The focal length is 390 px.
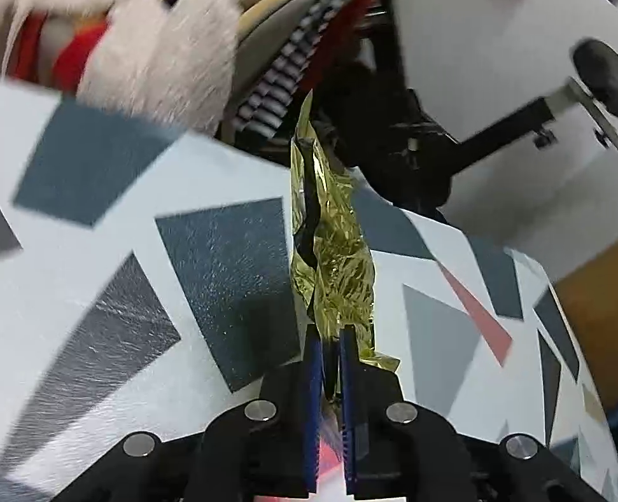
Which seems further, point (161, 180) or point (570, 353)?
point (570, 353)

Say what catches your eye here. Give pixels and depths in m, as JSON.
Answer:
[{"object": "crumpled gold foil wrapper", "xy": [331, 242], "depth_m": 0.140}]

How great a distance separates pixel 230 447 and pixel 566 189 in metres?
1.188

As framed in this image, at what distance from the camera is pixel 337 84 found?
0.909m

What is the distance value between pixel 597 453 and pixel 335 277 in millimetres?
498

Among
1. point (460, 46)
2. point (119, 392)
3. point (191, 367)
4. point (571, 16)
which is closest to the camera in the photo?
point (119, 392)

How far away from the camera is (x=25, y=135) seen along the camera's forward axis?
22.3 centimetres

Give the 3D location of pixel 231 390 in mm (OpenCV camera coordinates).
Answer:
(-45, 81, 215)

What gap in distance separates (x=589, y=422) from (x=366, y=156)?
0.703m

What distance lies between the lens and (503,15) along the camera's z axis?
839mm

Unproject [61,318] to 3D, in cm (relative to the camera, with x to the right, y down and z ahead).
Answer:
(-13.7, 3.8, 18.4)

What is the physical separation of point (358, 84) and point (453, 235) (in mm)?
586

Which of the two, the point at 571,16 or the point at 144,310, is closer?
the point at 144,310

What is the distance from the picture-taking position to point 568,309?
0.550 metres

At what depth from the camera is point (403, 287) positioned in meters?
0.343

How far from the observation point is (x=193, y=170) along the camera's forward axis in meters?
0.293

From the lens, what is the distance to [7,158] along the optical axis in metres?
0.207

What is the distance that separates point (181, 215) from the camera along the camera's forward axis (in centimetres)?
26.5
